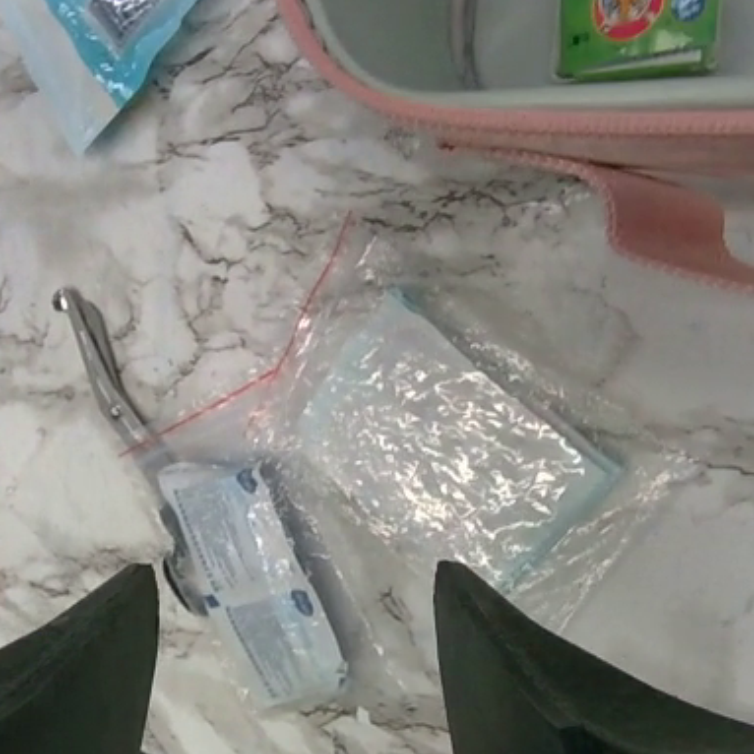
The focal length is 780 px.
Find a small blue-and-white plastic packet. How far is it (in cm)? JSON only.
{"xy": [91, 48], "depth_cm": 26.8}
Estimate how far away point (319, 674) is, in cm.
29.0
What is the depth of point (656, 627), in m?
0.23
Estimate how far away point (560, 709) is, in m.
0.08
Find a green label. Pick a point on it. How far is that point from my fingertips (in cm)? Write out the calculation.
Where the fingertips would meet: at (294, 577), depth ≈ 14.9 cm
Green label: at (617, 38), depth ≈ 16.9 cm
Ahead = object depth - fingertip depth = 16.9 - 14.9 = 2.0 cm
Right of the fingertips ≈ 7.1 cm
Down from the fingertips ≈ -11.6 cm
Total distance = √(ahead² + right² + down²) = √(2.0² + 7.1² + (-11.6)²) = 13.7 cm
